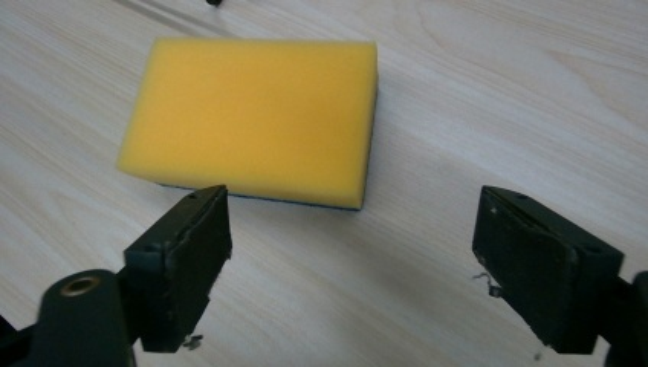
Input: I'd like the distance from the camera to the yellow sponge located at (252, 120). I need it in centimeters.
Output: About 14.2 cm from the camera.
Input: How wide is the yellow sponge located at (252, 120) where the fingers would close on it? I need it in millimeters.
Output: About 71 mm.
